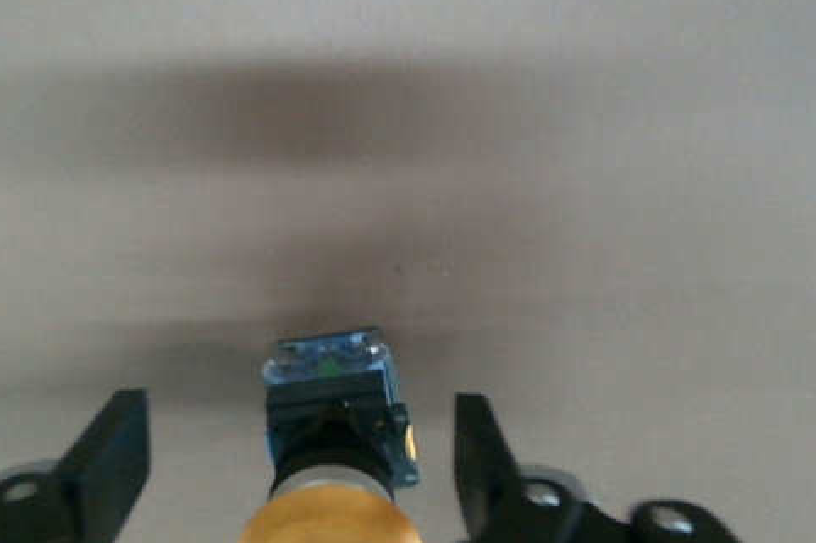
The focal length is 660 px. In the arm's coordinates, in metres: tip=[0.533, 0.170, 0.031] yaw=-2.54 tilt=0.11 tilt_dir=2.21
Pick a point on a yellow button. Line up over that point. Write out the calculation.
Yellow button: pixel (325, 520)
Spot straight below the gripper: (306, 421)
Gap right in the picture ≈ 0.006 m
Gap up in the picture ≈ 0.005 m, ignoring height (the point only appears below the landing spot because of the viewpoint)
Picture right, in the arm's axes = (cos(yaw), sin(yaw)) = (cos(-2.54), sin(-2.54)) = (-0.824, -0.566)
Picture up, in the arm's axes = (-sin(yaw), cos(yaw)) = (0.566, -0.824)
Move = gap right × picture right + gap up × picture up = 0.006 × (-0.824, -0.566) + 0.005 × (0.566, -0.824) = (-0.002, -0.008) m
New position = tip + move = (0.533, 0.170) + (-0.002, -0.008) = (0.531, 0.162) m
Distance to move = √((-0.002)² + (-0.008)²) = 0.008 m
Already lined up (within 0.02 m)? 0.008 < 0.02, so yes
